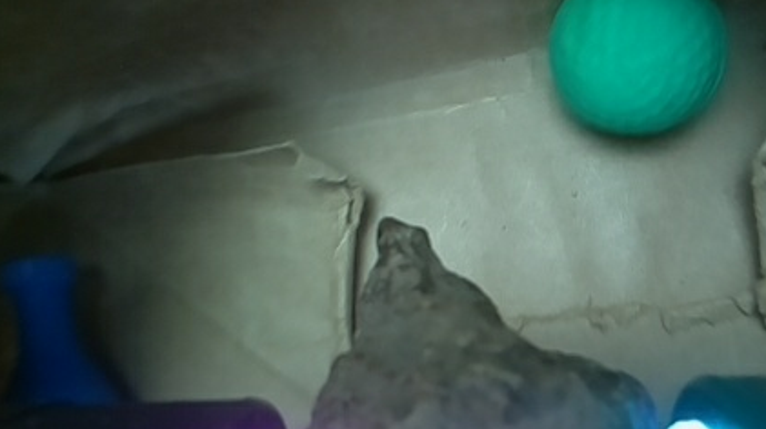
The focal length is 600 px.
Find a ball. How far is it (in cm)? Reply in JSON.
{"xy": [639, 31], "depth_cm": 13.7}
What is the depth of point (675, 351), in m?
0.154
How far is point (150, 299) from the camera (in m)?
0.163
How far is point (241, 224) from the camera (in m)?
0.162
